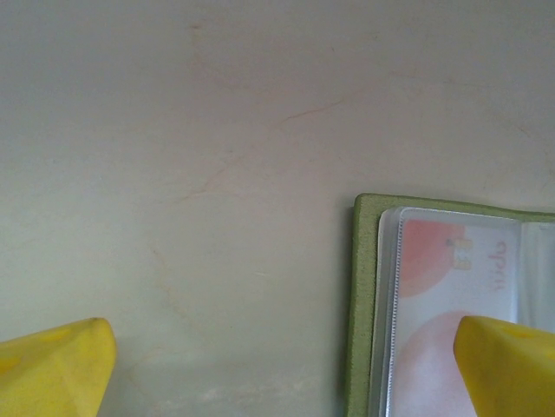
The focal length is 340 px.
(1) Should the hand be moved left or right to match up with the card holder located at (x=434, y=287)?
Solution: right
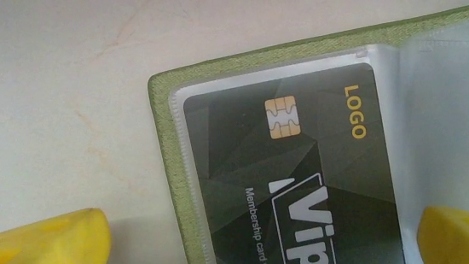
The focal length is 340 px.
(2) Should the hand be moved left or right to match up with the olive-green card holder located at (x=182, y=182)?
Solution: left
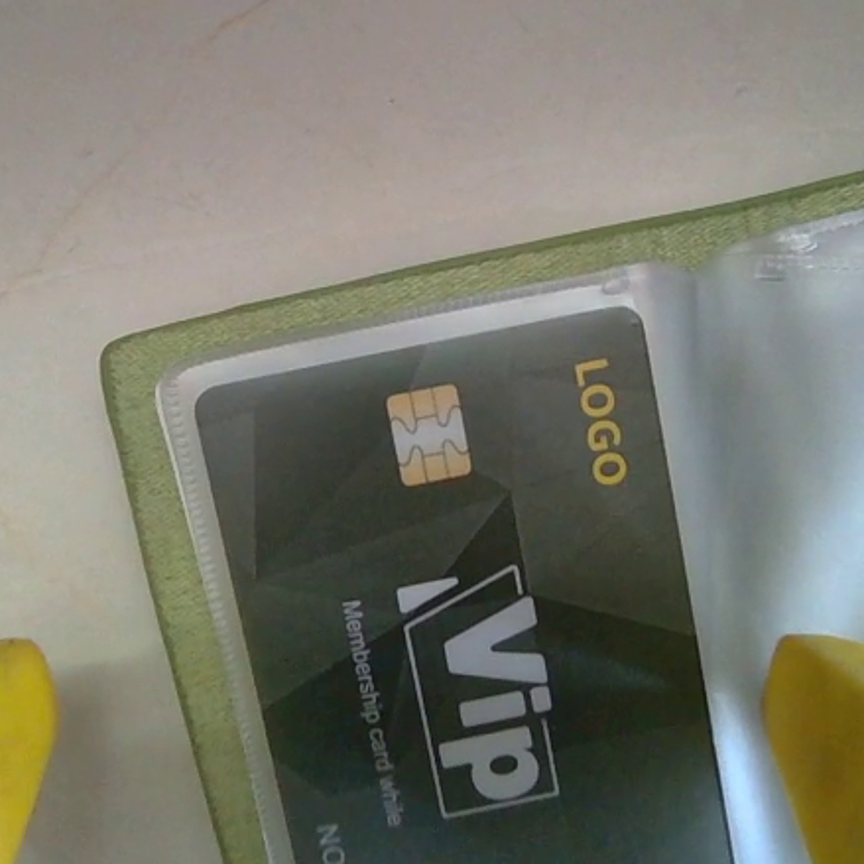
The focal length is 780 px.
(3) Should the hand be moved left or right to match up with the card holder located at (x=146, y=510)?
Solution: left
